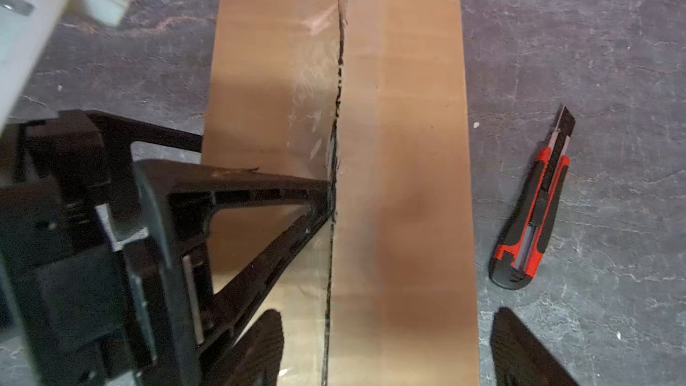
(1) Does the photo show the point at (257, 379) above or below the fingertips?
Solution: The point at (257, 379) appears below the fingertips in the photo.
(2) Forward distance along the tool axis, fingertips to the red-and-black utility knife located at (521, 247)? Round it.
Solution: Looks like 7 inches.
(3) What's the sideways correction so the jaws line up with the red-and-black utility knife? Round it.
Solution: It comes to 5 inches right.
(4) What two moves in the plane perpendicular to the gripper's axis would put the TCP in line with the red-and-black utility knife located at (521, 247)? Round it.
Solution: Shift 5 inches right and 5 inches down.
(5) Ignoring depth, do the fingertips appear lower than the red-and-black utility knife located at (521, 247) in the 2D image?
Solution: Yes.
